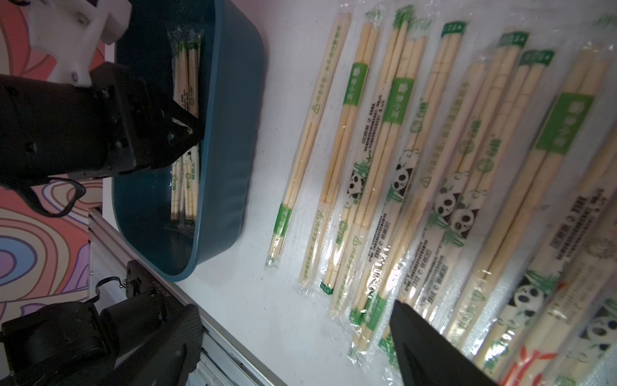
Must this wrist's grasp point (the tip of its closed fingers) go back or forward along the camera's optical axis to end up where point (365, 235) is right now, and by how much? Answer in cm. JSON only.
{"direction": "forward", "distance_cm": 7.2}

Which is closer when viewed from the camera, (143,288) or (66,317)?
(66,317)

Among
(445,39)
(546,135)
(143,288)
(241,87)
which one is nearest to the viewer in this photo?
(546,135)

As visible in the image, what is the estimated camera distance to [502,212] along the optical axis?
125 mm

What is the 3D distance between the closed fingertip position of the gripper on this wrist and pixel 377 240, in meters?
0.09

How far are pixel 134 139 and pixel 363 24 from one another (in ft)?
0.60

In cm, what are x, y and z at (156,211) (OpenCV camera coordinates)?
(-19.1, 2.3, 28.9)

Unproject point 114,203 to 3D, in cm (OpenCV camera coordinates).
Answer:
(-21.9, 1.1, 25.4)

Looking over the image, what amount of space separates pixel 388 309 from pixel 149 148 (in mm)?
212

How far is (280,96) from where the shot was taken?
0.659 ft

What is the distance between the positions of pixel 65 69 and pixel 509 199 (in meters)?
0.29

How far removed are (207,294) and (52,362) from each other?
0.492ft

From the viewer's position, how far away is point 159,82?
26.5cm

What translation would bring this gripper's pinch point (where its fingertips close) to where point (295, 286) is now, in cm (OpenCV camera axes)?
(-0.6, 3.2, 11.1)

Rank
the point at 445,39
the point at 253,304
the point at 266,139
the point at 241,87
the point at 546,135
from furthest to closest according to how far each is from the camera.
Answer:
the point at 253,304, the point at 266,139, the point at 241,87, the point at 445,39, the point at 546,135

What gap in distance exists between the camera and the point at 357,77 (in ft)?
0.53

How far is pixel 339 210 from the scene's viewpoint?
0.18 metres

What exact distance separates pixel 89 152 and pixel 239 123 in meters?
0.10

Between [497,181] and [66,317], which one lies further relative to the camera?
[66,317]

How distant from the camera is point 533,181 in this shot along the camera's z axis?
0.12 m

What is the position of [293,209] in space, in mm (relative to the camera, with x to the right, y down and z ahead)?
(-6, 14, 201)

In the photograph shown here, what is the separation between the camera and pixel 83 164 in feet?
0.48

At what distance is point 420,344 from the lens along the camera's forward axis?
80 millimetres

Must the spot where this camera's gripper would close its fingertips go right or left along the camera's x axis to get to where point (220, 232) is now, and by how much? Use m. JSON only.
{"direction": "left", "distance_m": 0.074}

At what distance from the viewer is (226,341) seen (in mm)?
262

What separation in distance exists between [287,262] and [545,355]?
0.571ft

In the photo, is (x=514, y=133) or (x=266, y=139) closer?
(x=514, y=133)
